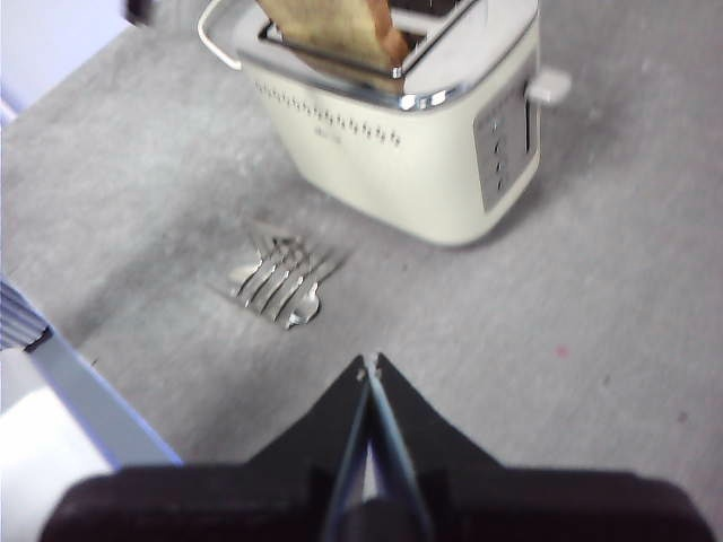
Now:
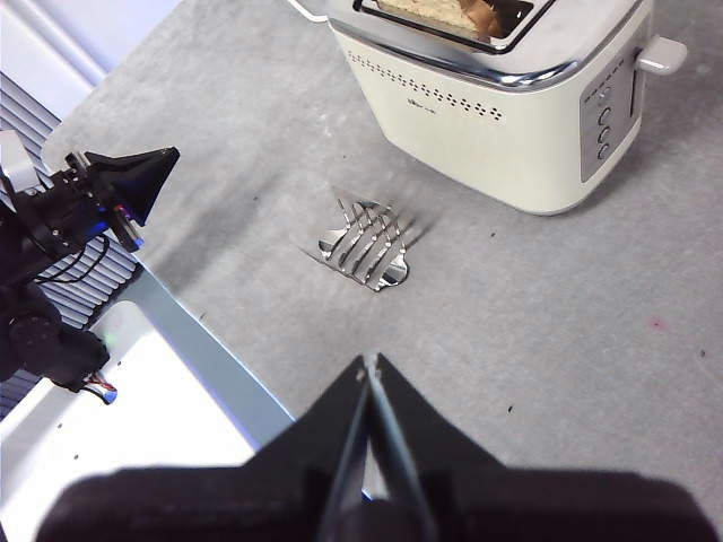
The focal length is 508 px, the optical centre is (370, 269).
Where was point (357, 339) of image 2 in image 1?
[263, 380]
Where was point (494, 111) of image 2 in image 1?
[393, 136]
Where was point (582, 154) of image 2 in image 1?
[481, 182]
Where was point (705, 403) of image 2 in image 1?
[612, 430]
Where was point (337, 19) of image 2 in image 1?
[243, 51]
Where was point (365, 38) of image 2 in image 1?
[268, 67]
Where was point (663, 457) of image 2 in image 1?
hidden
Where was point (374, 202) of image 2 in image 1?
[286, 238]
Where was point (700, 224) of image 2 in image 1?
[599, 254]
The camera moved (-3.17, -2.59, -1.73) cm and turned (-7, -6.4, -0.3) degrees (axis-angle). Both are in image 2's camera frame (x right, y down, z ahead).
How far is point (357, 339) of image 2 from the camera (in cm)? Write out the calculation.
Same point in image 1: (263, 380)
Lens distortion: small
Corrected for the turn = (263, 380) rotated by (7, 6.4, 0.3) degrees = (322, 315)
Disparity in x = 322 − 357 = -35 px
Pixels from centre = 322 − 370 = -48 px
Depth = (focal length × move right − pixels from centre × move ahead) / disparity = (508 × (-3.17) − (-48) × (-1.73)) / (-35) = (-1610.36 − 83.04) / (-35) = -1693.4 / (-35) = 48.4 cm
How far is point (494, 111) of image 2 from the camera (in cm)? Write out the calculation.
Same point in image 1: (393, 136)
Lens distortion: small
Corrected for the turn = (393, 136) rotated by (7, 6.4, 0.3) degrees = (454, 65)
Disparity in y = 65 − 111 = -46 px
Pixels from centre = 65 − 269 = -204 px
Depth = (focal length × move down − pixels from centre × move ahead) / disparity = (508 × (-2.59) − (-204) × (-1.73)) / (-46) = (-1315.72 − 352.92) / (-46) = -1668.64 / (-46) = 36.3 cm
